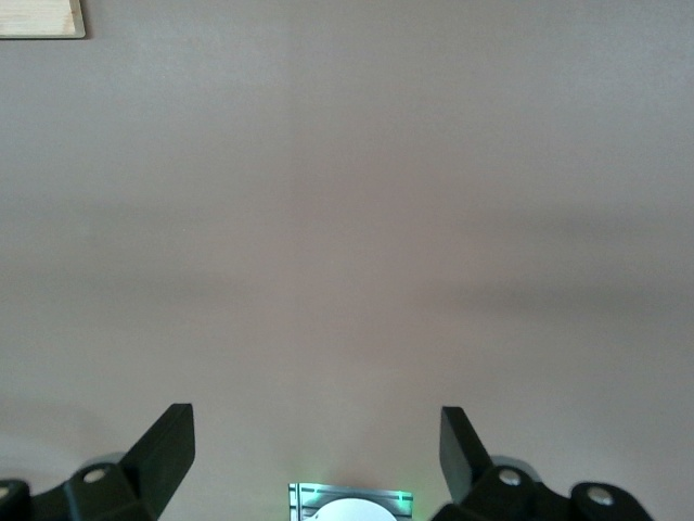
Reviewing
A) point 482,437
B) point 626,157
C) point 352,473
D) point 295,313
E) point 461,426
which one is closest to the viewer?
point 461,426

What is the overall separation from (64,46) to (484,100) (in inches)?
18.76

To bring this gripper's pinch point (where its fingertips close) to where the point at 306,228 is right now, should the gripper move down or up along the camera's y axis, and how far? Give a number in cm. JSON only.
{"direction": "up", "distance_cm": 10.2}

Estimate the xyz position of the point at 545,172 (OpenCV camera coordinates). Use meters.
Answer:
(0.224, -0.103, 0.477)

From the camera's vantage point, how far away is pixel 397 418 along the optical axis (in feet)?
1.994

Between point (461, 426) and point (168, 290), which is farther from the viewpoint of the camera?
point (168, 290)

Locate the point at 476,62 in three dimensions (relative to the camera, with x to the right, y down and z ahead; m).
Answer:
(0.135, -0.213, 0.445)

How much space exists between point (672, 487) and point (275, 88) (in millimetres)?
777

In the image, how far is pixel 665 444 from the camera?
1.923 feet

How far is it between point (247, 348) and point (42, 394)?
350 millimetres

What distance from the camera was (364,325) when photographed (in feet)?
1.838

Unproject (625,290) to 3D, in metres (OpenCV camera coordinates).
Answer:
(0.341, 0.035, 0.516)

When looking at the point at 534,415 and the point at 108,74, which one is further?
the point at 534,415

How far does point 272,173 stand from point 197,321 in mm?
236

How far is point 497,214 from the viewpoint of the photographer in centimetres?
49.7

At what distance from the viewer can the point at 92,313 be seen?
589 mm

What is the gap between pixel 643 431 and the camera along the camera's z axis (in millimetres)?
581

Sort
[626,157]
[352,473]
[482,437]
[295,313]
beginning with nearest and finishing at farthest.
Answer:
[626,157] → [295,313] → [482,437] → [352,473]

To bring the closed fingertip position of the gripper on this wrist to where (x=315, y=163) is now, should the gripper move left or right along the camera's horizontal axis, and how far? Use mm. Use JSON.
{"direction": "left", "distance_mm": 30}

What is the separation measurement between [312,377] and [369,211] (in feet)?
0.829

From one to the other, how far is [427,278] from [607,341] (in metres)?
0.251

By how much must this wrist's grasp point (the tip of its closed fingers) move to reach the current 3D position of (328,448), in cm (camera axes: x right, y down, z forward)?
(-2.2, 22.4, 47.3)

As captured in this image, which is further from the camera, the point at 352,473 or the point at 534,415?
the point at 352,473

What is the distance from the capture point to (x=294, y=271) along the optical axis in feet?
1.780

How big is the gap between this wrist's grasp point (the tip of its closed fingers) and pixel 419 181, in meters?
0.374

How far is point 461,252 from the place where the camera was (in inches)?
20.33

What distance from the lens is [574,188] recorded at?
0.480 metres
